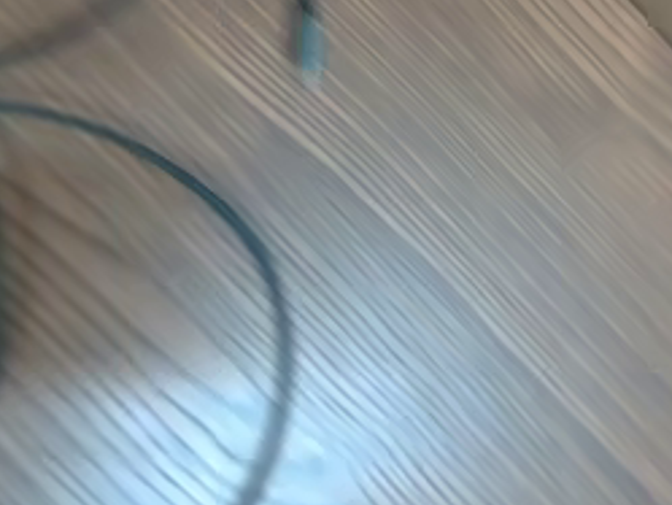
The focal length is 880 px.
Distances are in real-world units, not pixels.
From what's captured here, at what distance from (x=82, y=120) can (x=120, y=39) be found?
3.7 cm

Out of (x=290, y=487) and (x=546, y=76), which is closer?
(x=290, y=487)

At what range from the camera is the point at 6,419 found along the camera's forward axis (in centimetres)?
33.3

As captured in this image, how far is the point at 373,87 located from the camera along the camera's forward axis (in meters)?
0.378

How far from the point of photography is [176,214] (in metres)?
0.353

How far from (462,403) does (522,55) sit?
158 mm

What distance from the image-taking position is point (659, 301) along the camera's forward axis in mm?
411

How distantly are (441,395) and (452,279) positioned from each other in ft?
0.161

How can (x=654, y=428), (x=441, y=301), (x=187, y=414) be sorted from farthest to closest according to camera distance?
(x=654, y=428)
(x=441, y=301)
(x=187, y=414)

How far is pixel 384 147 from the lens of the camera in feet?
1.242

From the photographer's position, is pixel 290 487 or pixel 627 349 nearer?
pixel 290 487

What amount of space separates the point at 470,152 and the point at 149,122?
0.141 meters

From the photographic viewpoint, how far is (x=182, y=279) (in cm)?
35.3

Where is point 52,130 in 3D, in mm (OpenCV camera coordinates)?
(-113, -48, 341)

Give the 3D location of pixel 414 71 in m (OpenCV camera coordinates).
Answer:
(0.034, -0.080, 0.384)

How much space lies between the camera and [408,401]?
0.376 metres

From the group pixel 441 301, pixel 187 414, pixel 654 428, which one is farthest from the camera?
pixel 654 428

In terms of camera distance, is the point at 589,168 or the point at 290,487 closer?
the point at 290,487

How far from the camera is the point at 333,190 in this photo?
371 mm

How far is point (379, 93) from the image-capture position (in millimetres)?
379

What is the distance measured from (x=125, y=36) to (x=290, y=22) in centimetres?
7.0

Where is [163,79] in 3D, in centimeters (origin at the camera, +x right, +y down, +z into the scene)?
(-7.1, -7.1, 35.4)

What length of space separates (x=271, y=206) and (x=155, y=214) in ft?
0.157
